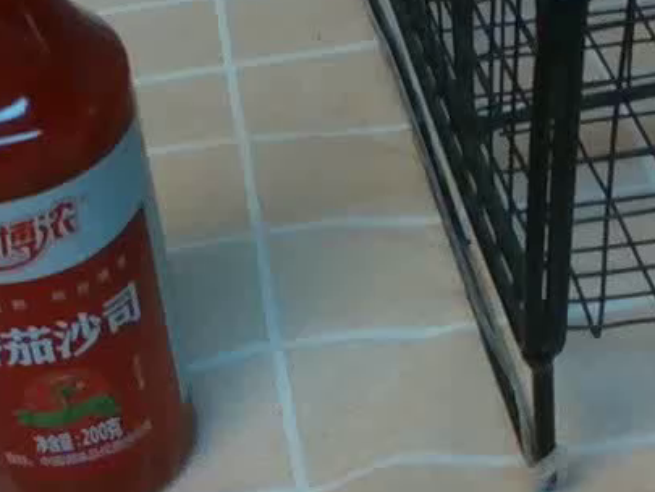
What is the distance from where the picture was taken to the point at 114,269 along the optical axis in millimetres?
262

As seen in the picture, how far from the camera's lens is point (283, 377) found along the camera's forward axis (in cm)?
32.3

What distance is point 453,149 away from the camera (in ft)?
1.081

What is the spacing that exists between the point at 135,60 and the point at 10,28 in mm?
191

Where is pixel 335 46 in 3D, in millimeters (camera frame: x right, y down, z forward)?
(2, -57, 419)

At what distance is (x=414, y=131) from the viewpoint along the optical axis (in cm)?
38.4

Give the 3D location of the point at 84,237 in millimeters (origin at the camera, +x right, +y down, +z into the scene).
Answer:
(-42, -2, 253)

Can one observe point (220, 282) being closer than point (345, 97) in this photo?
Yes

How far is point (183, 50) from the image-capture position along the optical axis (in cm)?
42.4

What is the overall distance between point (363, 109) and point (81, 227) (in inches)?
6.15

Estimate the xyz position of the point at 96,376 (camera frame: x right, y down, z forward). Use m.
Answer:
(-0.044, 0.025, 0.273)

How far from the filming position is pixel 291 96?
403 millimetres

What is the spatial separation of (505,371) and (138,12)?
0.611 feet

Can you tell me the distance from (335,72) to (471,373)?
0.392ft

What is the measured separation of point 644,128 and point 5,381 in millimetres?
184

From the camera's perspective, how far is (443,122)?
33.6 cm

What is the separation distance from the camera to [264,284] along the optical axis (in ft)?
1.137

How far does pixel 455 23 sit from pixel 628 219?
0.082m

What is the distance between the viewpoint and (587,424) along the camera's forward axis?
0.308 metres
